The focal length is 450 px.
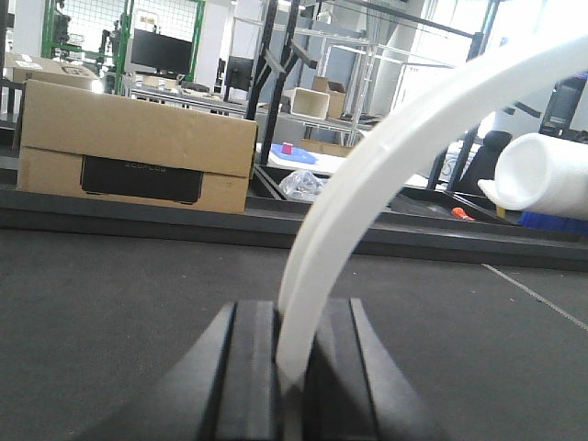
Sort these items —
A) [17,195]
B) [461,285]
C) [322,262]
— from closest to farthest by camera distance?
[322,262] < [17,195] < [461,285]

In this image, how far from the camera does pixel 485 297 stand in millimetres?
1062

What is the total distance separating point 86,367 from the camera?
0.57 meters

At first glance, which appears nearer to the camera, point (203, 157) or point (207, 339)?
point (207, 339)

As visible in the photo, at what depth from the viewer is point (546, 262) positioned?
4.472ft

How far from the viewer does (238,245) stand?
104.8 cm

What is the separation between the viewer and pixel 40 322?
63.9 centimetres

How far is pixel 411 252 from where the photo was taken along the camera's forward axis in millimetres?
1185

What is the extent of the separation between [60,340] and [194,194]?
46.8 cm

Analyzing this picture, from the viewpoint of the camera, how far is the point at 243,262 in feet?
3.18

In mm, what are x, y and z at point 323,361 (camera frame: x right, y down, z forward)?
(7, 31, 87)

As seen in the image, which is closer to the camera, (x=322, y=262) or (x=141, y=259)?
(x=322, y=262)

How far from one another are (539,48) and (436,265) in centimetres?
116.9

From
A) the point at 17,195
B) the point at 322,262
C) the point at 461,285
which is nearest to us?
the point at 322,262

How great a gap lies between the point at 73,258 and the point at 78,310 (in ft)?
0.58

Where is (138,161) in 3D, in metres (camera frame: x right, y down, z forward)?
(-0.308, -0.083, 0.967)

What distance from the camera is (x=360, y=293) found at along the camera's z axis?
944 mm

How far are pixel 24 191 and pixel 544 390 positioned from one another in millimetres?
993

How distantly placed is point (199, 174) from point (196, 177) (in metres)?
0.01

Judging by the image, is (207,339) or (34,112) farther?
(34,112)

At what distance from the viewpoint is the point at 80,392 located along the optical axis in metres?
0.53

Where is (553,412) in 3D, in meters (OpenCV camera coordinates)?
(0.406, 0.320, 0.693)

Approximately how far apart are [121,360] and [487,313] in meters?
0.75
